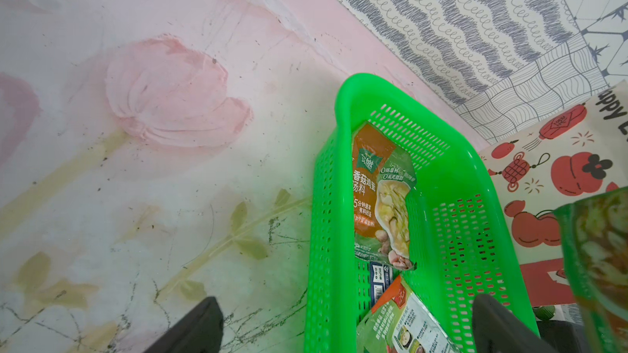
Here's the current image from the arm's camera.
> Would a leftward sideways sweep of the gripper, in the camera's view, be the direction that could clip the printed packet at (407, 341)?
No
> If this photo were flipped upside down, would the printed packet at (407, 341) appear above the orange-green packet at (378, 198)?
Yes
